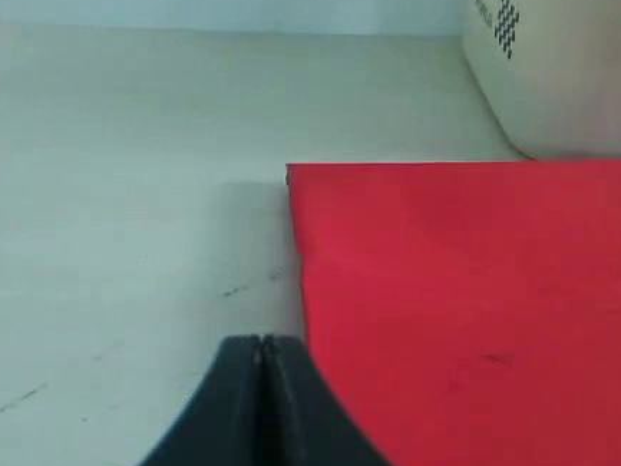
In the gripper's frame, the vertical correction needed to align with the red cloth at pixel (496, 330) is 11.1 centimetres down.
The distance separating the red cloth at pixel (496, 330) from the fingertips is 25.7 centimetres.
